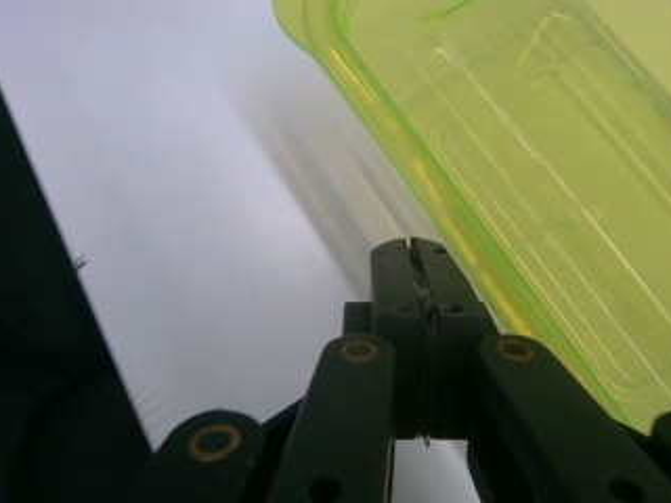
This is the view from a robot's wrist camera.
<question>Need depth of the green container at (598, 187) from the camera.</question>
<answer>5.2 inches</answer>
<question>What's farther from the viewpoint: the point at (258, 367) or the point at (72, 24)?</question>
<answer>the point at (72, 24)</answer>
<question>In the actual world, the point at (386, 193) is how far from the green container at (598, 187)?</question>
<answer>2.5 inches</answer>
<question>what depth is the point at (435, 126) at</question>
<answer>5.6 inches</answer>
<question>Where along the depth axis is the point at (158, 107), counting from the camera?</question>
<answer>6.0 inches</answer>
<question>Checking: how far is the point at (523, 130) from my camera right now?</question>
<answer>5.4 inches</answer>
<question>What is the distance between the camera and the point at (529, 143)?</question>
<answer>5.4 inches</answer>
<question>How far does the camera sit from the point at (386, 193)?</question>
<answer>5.5 inches</answer>
